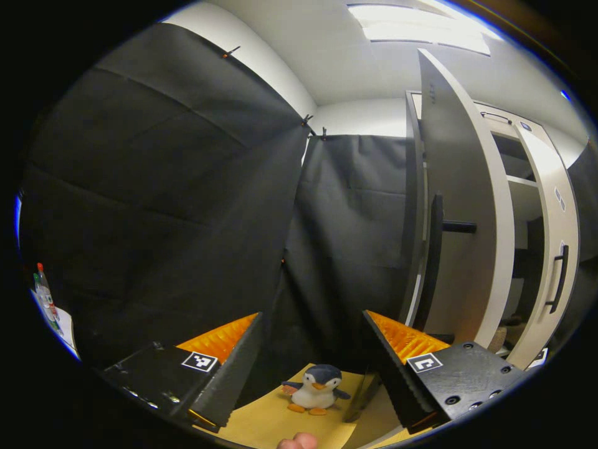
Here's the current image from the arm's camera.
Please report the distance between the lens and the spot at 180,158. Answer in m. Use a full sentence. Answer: The camera is separated from the spot at 180,158 by 0.484 m.
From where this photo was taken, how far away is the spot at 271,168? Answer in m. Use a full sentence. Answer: The photo places the spot at 271,168 at a depth of 0.849 m.
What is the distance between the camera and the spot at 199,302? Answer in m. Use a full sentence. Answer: The spot at 199,302 has a depth from the camera of 0.543 m.
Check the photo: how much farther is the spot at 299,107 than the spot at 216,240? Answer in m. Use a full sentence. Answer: Relative to the spot at 216,240, the spot at 299,107 is further back by 1.148 m.
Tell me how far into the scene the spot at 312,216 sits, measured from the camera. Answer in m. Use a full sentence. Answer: The depth at the spot at 312,216 is 0.967 m.
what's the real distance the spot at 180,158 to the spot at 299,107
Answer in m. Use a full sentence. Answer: The vector from the spot at 180,158 to the spot at 299,107 has a length of 1.776 m.
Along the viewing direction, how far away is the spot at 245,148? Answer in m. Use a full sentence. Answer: The camera is separated from the spot at 245,148 by 0.708 m.
